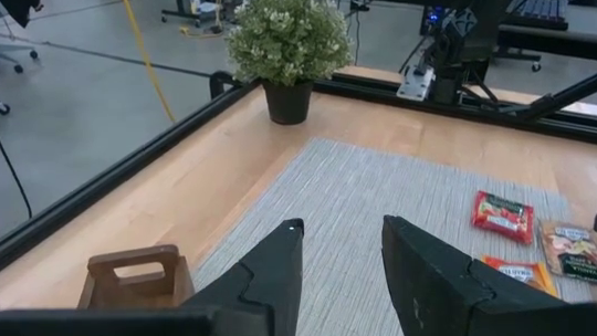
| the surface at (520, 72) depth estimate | 312 cm |
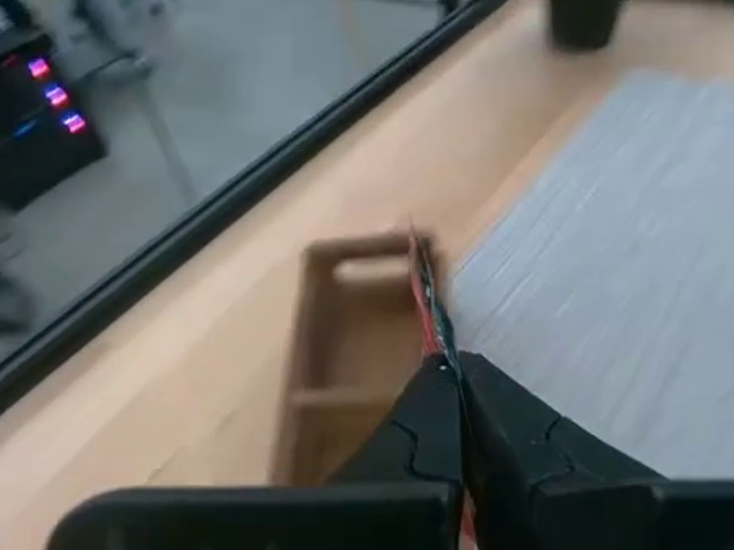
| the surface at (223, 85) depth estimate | 260 cm |
